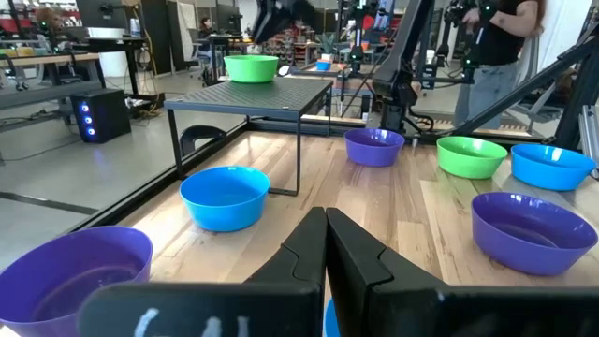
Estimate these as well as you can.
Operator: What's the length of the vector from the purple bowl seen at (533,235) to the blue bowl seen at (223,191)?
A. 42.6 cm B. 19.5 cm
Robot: A
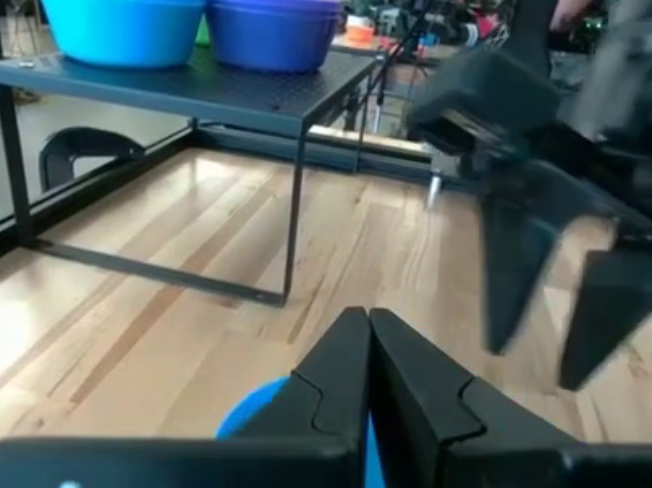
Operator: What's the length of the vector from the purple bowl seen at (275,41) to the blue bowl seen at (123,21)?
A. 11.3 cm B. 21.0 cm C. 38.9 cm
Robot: A
